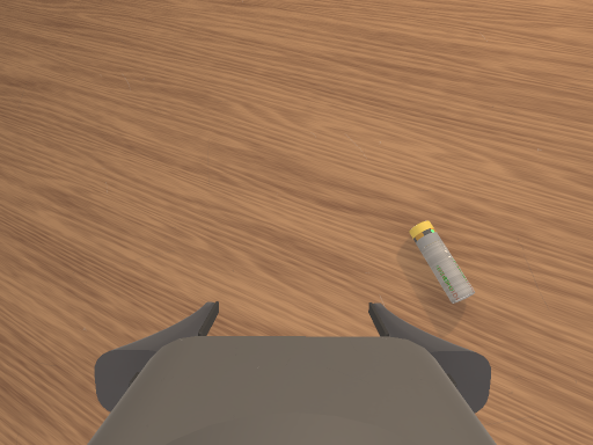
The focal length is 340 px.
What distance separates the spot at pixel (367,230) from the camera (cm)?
23.4 cm

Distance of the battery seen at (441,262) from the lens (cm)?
20.3 cm

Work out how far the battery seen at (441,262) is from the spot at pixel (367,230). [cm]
5.2 cm

